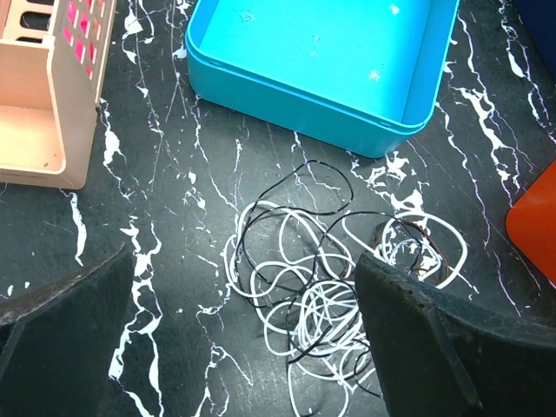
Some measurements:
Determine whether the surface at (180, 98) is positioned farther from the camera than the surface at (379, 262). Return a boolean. true
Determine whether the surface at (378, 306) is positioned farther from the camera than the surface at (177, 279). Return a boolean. false
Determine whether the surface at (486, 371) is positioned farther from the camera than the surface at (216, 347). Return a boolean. false
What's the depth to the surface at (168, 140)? 29.4 centimeters
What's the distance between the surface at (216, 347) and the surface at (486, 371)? 22.7 centimeters
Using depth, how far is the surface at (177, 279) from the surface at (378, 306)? 18.6 centimeters
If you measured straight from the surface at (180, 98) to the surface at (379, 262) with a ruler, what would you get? 23.5 centimeters
